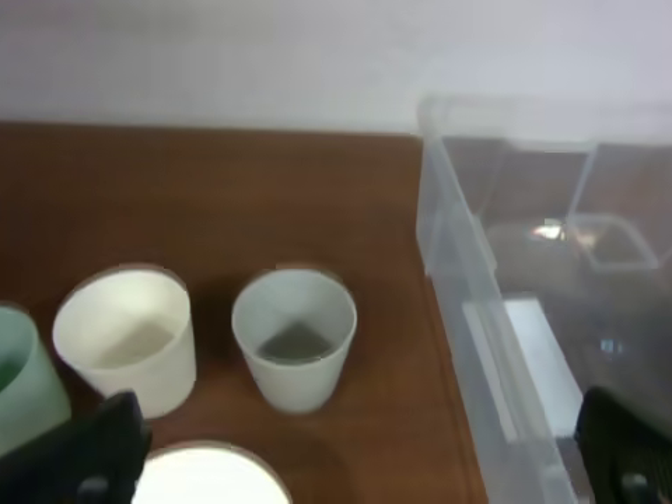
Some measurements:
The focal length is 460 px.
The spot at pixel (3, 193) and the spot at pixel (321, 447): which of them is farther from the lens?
The spot at pixel (3, 193).
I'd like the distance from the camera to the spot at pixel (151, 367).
26.8 cm.
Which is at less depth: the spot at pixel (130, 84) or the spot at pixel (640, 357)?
The spot at pixel (640, 357).
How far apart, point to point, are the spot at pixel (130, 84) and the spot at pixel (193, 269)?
28.2 cm.
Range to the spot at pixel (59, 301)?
39.7 cm.
